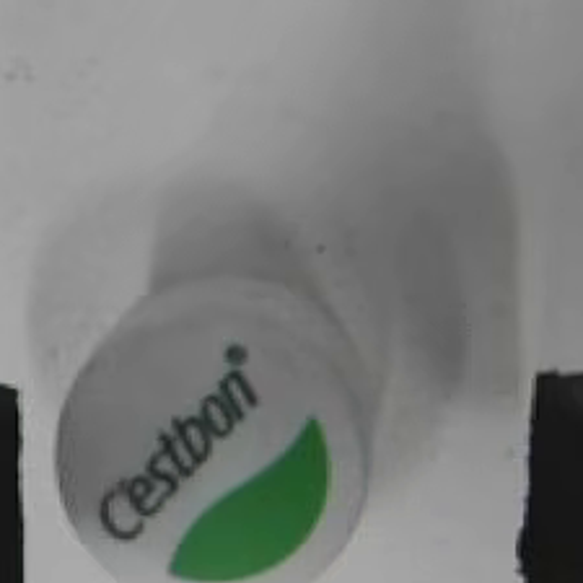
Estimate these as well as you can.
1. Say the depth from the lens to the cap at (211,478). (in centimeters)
The cap at (211,478) sits about 11.9cm away.
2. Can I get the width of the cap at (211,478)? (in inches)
Approximately 1.2in.
